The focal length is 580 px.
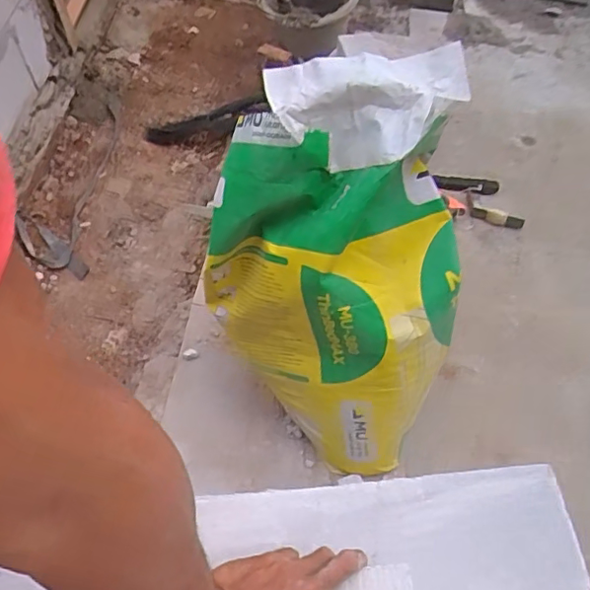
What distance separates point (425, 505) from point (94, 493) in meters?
0.43

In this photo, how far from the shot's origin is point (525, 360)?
102.1 cm

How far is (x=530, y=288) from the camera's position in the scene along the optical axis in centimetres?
112.2

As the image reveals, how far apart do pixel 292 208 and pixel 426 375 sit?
305mm

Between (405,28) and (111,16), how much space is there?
2.693 ft

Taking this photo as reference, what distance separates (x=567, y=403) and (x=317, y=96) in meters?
0.67

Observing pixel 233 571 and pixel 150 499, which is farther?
pixel 233 571

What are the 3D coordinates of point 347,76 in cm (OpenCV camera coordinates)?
(5.9, -24.4, 64.7)

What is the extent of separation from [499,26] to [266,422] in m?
1.32

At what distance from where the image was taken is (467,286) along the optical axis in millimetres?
1125

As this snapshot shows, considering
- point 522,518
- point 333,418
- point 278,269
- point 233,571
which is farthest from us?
point 333,418

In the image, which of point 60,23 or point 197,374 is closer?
point 197,374

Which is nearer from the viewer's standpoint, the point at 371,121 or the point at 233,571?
the point at 233,571

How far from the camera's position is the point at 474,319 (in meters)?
1.08

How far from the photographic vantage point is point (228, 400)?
98.7 cm

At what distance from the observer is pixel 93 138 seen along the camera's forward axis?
59.14 inches

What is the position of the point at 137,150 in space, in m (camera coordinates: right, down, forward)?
(-0.403, -0.370, 1.483)

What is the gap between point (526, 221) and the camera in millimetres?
1190

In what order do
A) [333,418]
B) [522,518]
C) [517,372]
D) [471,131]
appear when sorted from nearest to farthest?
[522,518] → [333,418] → [517,372] → [471,131]

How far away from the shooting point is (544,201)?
1250mm

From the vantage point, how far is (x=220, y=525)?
587mm

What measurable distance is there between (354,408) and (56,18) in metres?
1.22

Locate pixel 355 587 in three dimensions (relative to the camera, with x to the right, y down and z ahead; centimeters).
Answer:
(5.1, 24.8, 49.0)
